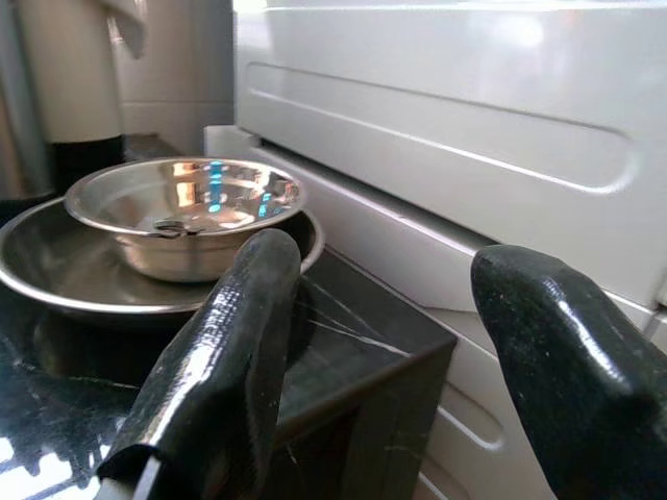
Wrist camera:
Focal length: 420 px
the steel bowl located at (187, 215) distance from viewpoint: 30cm
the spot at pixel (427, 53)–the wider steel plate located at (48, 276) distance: 28cm
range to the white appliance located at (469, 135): 27cm
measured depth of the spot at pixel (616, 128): 20cm
